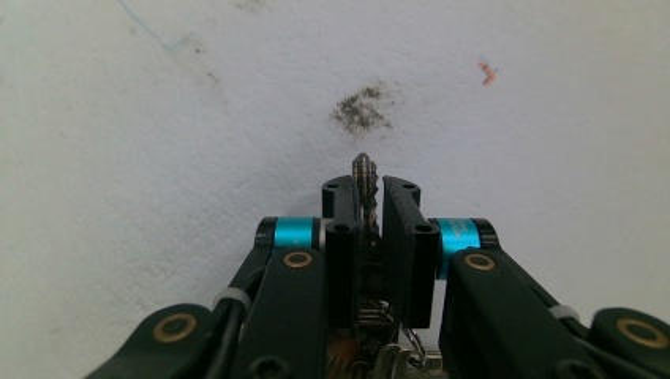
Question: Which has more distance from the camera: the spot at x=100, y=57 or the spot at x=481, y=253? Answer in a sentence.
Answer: The spot at x=100, y=57 is the more distant one.

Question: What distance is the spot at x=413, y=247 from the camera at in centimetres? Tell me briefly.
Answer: About 7.8 cm from the camera.

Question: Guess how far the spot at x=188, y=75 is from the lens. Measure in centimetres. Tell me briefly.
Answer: 14.5 cm.

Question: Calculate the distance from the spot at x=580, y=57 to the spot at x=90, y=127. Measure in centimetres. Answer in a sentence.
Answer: I'd say 20.7 cm.

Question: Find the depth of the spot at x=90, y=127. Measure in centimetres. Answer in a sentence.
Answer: The depth is 13.9 cm.

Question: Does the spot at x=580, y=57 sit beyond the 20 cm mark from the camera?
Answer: No

